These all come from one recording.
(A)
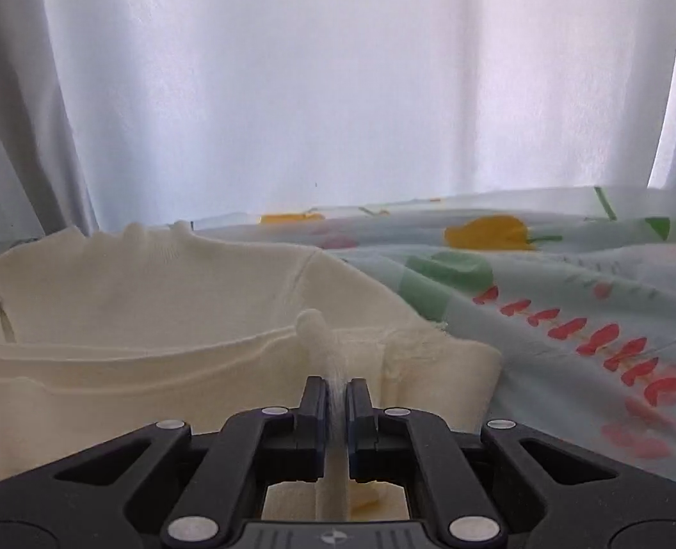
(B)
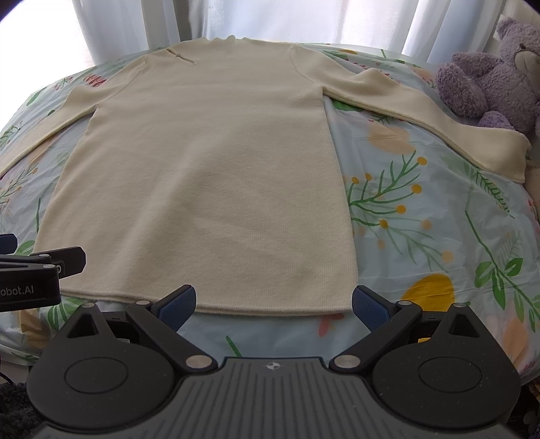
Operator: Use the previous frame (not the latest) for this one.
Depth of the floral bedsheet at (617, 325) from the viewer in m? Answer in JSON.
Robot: {"answer_m": 0.222}
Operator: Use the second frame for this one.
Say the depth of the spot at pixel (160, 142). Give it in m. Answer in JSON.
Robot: {"answer_m": 0.284}
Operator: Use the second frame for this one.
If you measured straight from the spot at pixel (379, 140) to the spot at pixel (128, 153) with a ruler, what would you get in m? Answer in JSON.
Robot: {"answer_m": 0.325}
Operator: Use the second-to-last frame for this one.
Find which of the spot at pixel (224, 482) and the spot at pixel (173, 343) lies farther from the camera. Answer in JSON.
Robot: {"answer": "spot at pixel (173, 343)"}
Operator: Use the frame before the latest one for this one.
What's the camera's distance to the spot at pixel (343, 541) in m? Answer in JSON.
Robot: {"answer_m": 0.054}
